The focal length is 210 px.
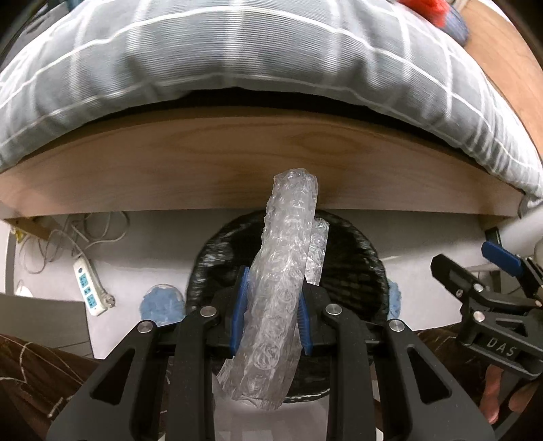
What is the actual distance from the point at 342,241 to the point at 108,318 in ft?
2.029

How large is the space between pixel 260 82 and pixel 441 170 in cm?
24.5

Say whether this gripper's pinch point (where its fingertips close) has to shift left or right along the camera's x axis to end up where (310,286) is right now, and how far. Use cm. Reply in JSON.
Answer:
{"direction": "right", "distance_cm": 2.0}

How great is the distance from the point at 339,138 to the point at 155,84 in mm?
139

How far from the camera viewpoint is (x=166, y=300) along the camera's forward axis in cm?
42.8

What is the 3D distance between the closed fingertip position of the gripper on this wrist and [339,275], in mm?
269

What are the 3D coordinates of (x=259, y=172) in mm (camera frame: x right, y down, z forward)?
(-10, -51, 205)

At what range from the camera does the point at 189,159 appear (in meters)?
0.171

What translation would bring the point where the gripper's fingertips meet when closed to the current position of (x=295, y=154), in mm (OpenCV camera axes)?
(23, -96, 47)

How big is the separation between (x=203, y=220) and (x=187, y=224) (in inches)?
1.76

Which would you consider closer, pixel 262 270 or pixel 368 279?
pixel 262 270

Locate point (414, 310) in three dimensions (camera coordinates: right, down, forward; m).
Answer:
(0.474, 0.286, 0.520)

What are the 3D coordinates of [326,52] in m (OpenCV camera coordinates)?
(0.028, -0.082, 0.072)

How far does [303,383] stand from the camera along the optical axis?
237 mm

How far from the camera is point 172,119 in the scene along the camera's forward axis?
4.85 inches

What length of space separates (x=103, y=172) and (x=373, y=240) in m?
0.649

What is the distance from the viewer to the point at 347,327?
0.065 m

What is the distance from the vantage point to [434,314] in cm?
52.5

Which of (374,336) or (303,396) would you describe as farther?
(303,396)

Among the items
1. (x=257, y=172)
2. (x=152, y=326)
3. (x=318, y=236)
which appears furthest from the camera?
(x=257, y=172)

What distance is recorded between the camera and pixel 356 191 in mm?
255

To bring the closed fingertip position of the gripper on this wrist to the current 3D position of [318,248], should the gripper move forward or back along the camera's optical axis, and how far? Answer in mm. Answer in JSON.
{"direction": "forward", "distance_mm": 31}

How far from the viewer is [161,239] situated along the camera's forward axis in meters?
0.501

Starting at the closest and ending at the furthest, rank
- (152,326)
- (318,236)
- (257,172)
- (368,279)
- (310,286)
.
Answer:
(152,326)
(310,286)
(318,236)
(257,172)
(368,279)

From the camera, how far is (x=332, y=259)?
354mm

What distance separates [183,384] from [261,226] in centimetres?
25.0

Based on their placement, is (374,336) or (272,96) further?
(272,96)
